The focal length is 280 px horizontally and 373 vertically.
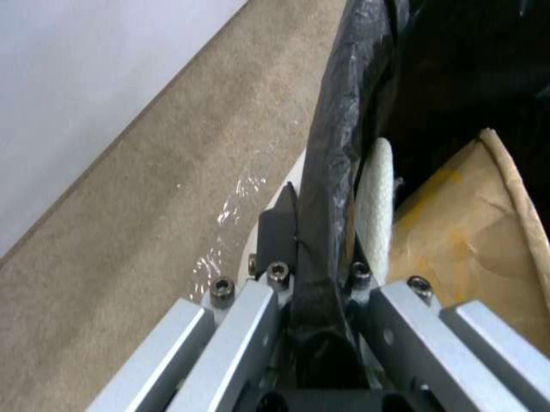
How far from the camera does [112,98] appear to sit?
1.398 feet

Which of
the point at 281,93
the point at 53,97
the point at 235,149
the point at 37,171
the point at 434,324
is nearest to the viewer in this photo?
the point at 434,324

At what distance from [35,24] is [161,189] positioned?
240 millimetres

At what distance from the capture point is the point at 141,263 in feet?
1.43

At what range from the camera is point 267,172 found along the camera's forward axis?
0.54 meters

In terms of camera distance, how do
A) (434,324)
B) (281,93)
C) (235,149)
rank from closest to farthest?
(434,324) < (235,149) < (281,93)

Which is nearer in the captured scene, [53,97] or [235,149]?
[53,97]

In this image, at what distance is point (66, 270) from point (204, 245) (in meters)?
0.20

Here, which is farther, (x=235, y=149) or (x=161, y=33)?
(x=235, y=149)

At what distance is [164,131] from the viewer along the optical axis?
0.53 meters

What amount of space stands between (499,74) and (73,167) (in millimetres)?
513

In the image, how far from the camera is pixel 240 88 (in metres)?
0.60

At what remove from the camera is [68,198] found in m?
0.45

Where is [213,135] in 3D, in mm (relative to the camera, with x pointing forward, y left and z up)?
(547, 119, 104)

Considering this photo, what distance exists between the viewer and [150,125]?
20.67 inches

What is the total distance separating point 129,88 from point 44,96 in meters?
0.14

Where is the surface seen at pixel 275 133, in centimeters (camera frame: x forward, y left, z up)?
(58.1, -0.1, 11.3)

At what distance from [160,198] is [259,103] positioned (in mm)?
257

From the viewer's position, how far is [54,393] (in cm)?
35.5

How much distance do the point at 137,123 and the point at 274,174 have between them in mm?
265

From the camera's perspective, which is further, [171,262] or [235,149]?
[235,149]

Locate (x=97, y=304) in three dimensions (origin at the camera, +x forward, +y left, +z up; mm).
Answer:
(402, 258, -107)

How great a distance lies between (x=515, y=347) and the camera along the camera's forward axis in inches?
2.60
